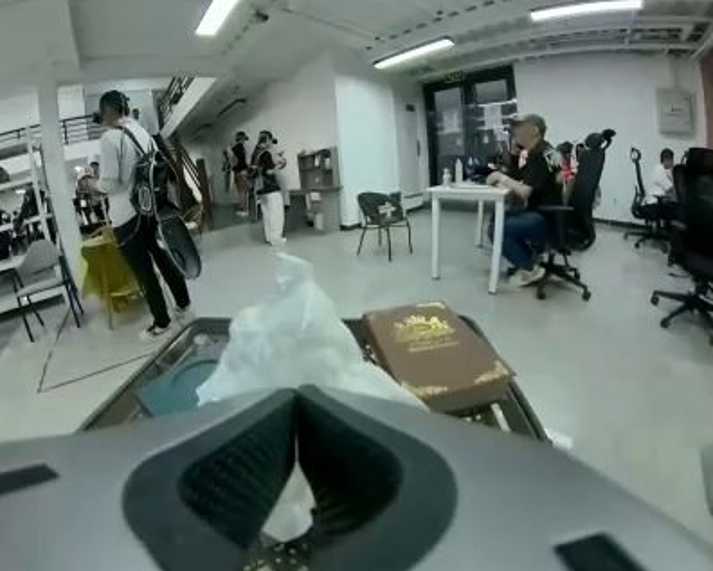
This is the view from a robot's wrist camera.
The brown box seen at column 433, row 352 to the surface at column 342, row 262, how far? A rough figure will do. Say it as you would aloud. two hundred fifty-four centimetres
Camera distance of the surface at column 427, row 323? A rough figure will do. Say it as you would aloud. forty-six centimetres
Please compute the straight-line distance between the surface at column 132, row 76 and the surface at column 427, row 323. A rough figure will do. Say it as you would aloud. four hundred twenty-five centimetres
